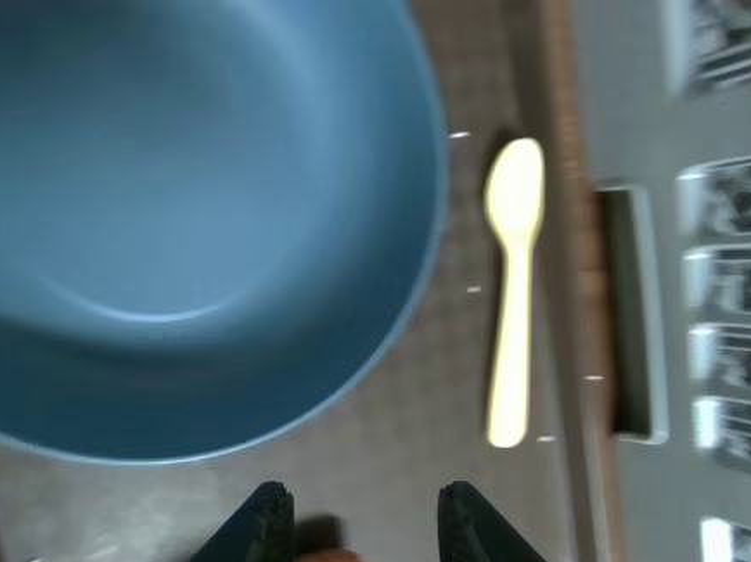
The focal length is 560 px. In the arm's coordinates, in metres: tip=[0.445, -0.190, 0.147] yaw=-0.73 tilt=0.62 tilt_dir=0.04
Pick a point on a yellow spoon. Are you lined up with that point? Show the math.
Yellow spoon: pixel (516, 178)
Going straight down, the gripper lands at: (204, 392)
Error right in the image: about 0.161 m
Error up in the image: about 0.096 m
Image right, in the arm's axes = (cos(yaw), sin(yaw)) = (cos(-0.73), sin(-0.73)) = (0.745, -0.667)
Image up, in the arm's axes = (-sin(yaw), cos(yaw)) = (0.667, 0.745)
Move = error right * image right + error up * image up = 0.161 * (0.745, -0.667) + 0.096 * (0.667, 0.745) = (0.184, -0.036) m
Target = tip + move = (0.445, -0.190) + (0.184, -0.036) = (0.629, -0.226) m
Length of the move = sqrt(0.184^2 + (-0.036)^2) = 0.187 m
Lined up (within 0.02 m)? 0.187 >= 0.02, so no
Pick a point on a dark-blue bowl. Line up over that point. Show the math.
Dark-blue bowl: pixel (123, 180)
Going straight down, the gripper lands at: (204, 392)
Error right in the image: about -0.025 m
Error up in the image: about 0.079 m
Image right, in the arm's axes = (cos(yaw), sin(yaw)) = (cos(-0.73), sin(-0.73)) = (0.745, -0.667)
Image up, in the arm's axes = (-sin(yaw), cos(yaw)) = (0.667, 0.745)
Move = error right * image right + error up * image up = -0.025 * (0.745, -0.667) + 0.079 * (0.667, 0.745) = (0.034, 0.076) m
Target = tip + move = (0.445, -0.190) + (0.034, 0.076) = (0.479, -0.114) m
Length of the move = sqrt(0.034^2 + 0.076^2) = 0.083 m
Lined up before the move (within 0.02 m)? 0.083 >= 0.02, so no
